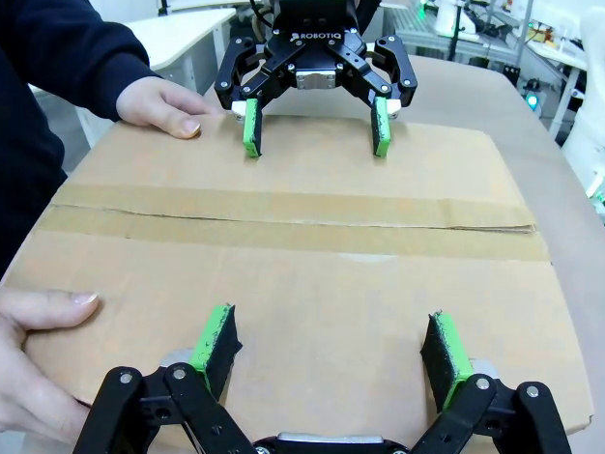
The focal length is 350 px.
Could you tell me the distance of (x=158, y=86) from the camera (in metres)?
0.29

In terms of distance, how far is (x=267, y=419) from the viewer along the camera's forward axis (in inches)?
4.71

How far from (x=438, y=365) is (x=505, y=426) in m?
0.04

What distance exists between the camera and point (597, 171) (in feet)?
1.55

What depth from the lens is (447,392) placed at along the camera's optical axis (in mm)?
100

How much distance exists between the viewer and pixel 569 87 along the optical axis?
122.9 cm

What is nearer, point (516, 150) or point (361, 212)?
point (361, 212)

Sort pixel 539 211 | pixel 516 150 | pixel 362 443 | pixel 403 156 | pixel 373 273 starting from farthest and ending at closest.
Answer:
pixel 516 150, pixel 539 211, pixel 403 156, pixel 373 273, pixel 362 443

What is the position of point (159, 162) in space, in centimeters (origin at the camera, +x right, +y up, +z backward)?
(-11.1, 5.0, -25.4)

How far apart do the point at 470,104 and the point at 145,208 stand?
536 millimetres

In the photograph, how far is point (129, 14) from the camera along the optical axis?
52.61 inches

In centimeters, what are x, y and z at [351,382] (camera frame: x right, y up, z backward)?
(1.9, -6.2, -13.0)

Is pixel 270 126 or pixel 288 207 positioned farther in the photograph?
pixel 270 126

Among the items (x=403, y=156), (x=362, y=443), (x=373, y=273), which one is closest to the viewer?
(x=362, y=443)

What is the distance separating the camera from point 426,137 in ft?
0.88

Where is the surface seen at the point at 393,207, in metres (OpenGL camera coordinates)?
(0.056, 0.012, -0.211)

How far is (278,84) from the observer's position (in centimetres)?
25.8

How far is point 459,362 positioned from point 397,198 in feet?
0.42

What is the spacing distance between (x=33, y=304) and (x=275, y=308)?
133 millimetres

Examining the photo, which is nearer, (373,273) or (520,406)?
(520,406)

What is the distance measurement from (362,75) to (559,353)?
0.721 feet

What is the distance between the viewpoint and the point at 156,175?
24.3cm

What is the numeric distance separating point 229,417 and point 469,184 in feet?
0.70
